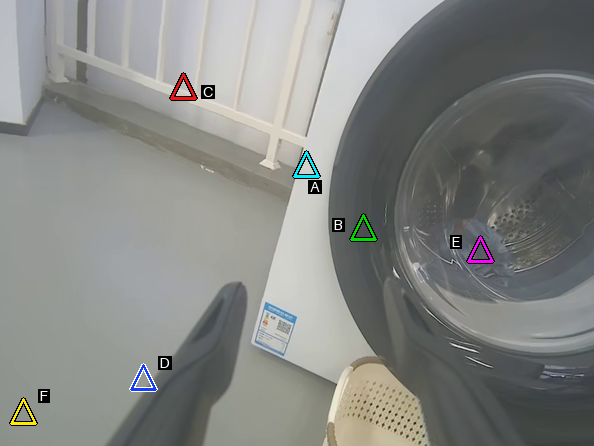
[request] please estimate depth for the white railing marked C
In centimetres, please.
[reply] 136cm
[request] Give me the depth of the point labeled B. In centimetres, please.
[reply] 48cm
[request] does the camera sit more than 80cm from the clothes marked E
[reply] no
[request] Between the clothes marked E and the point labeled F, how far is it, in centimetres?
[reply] 71cm
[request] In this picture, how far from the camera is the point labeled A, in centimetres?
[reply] 51cm
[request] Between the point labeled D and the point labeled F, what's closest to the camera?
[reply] the point labeled F
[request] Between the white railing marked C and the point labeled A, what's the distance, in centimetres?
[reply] 106cm
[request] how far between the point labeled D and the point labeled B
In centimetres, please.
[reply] 44cm
